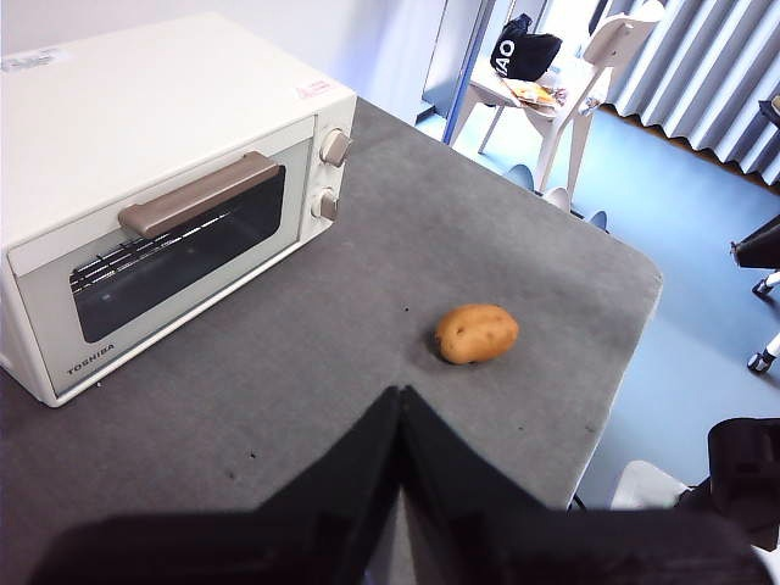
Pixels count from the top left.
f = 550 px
Which has fewer pixel columns between it and the image's right edge: the handle or the potato? Answer: the potato
If someone viewed this photo upside down, would the potato look lower than the handle to them? Answer: no
Which of the potato or the handle would a right-to-left scan of the image pass over first? Answer: the potato
Rotating the picture 90 degrees counterclockwise, which would sit farther right, the handle or the potato? Answer: the potato
